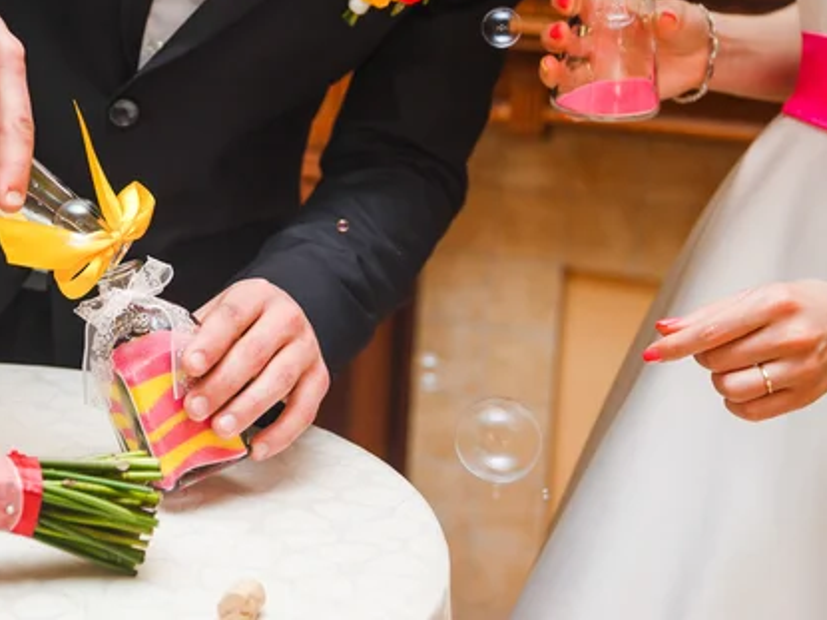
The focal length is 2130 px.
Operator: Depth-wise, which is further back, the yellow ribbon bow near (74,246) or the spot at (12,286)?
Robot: spot at (12,286)
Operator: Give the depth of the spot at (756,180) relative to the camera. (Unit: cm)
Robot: 150.6
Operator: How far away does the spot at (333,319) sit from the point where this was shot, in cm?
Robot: 136.3
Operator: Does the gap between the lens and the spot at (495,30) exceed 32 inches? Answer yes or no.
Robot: yes
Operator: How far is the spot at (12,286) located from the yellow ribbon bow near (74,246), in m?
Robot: 0.233
